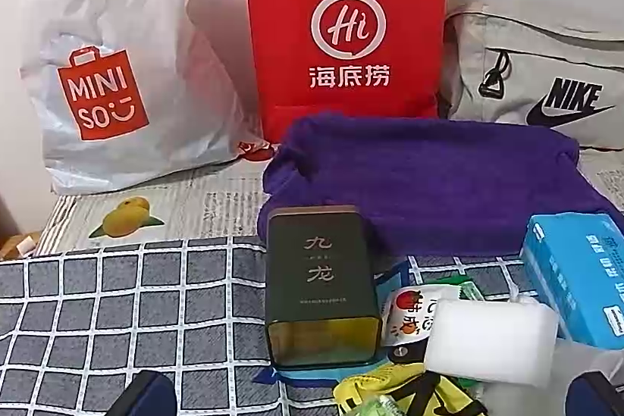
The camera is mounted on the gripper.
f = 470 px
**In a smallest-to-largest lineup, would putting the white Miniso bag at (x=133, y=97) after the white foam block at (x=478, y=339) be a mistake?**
no

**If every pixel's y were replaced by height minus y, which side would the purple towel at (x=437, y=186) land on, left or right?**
right

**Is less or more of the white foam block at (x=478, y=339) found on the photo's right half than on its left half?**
more

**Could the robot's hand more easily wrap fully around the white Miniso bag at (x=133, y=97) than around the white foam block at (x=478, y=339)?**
no

